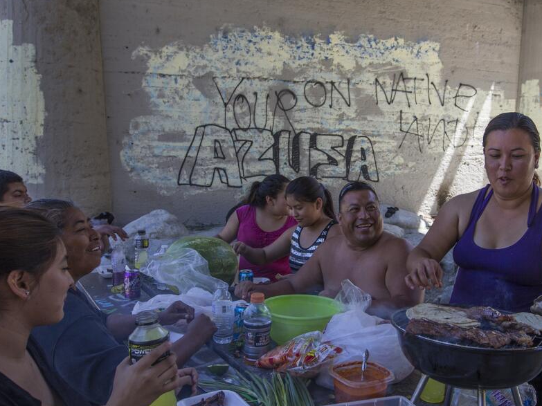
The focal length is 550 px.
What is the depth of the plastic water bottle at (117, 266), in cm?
411.3
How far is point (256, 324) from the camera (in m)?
2.73
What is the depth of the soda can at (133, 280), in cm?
376.8
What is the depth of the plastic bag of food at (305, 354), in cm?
251.8
